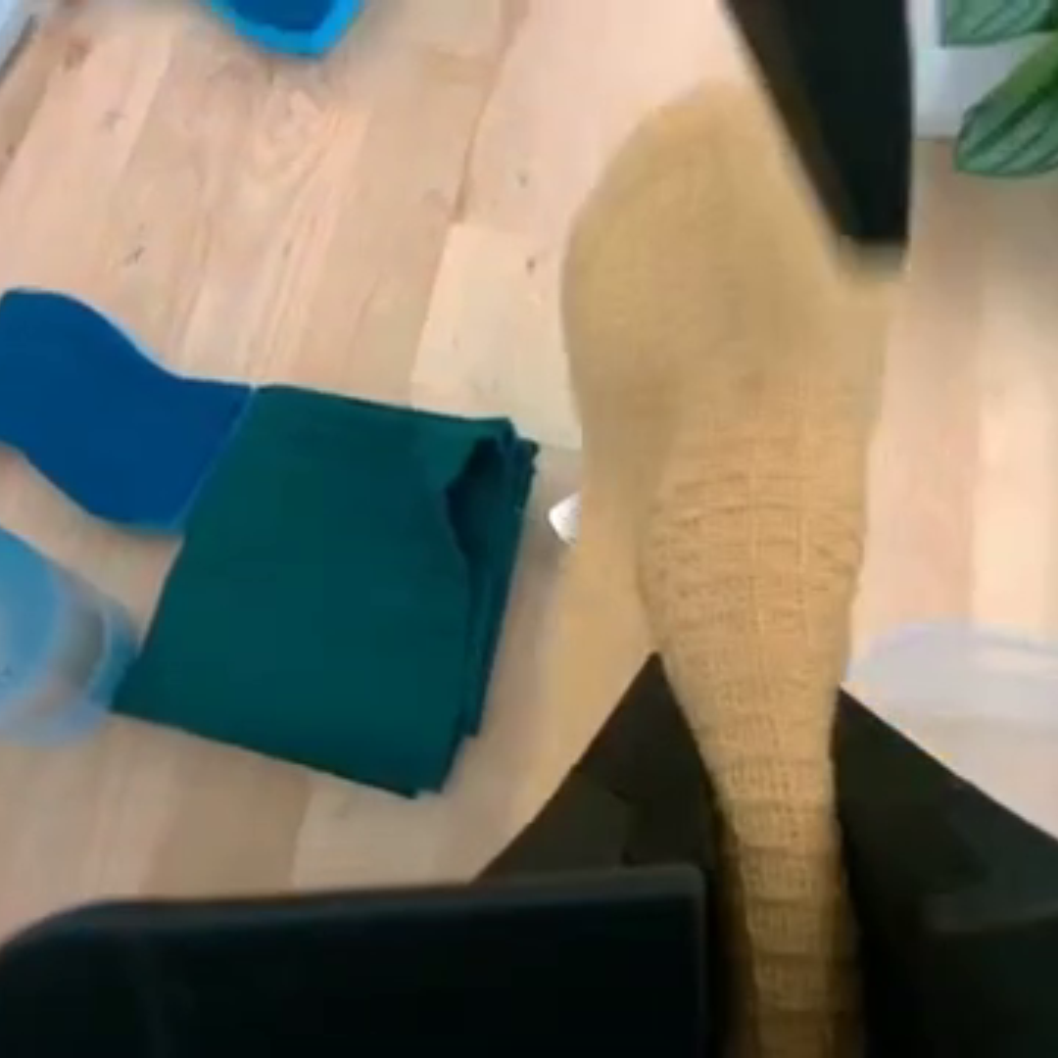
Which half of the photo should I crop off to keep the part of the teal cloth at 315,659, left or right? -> Right.
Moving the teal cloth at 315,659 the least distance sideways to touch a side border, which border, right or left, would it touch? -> Left.
